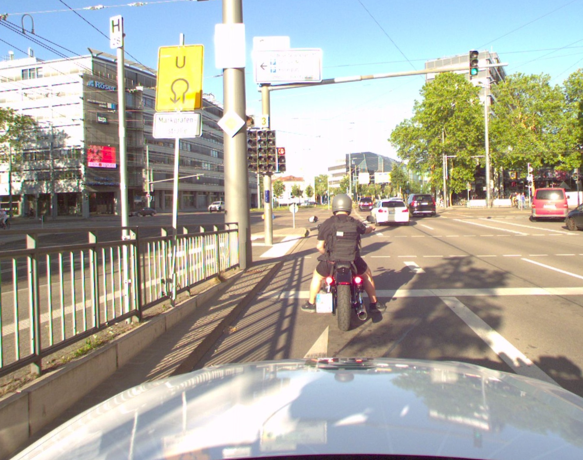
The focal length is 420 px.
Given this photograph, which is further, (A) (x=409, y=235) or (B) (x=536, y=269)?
(A) (x=409, y=235)

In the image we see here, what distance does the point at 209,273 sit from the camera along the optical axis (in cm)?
713

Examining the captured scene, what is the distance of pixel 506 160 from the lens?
194ft

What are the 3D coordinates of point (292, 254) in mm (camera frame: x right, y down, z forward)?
(85, 639, 11780)

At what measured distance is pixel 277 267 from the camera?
953cm

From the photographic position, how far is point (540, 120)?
5559 cm

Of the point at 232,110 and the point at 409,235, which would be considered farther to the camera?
the point at 409,235

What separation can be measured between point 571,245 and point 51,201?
67.8 metres

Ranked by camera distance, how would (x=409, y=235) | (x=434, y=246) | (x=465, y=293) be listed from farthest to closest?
(x=409, y=235) > (x=434, y=246) > (x=465, y=293)

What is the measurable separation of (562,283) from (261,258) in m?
6.70

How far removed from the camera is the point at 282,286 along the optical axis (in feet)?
25.3

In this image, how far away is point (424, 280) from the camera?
25.1ft

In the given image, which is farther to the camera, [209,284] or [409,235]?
[409,235]

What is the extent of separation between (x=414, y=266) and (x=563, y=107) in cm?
6513

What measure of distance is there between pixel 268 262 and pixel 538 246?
842 cm

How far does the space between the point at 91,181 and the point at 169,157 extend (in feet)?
56.4

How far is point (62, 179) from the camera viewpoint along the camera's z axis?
69.3 m

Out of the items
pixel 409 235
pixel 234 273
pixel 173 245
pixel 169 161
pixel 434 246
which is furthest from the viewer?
pixel 169 161

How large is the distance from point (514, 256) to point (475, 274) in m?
2.92

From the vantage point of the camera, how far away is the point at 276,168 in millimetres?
13854

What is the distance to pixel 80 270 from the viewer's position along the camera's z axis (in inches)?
137

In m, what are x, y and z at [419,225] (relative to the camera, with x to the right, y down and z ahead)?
(6.88, -0.22, 21.96)

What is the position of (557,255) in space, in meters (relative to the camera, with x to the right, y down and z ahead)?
(6.84, 0.66, 10.29)
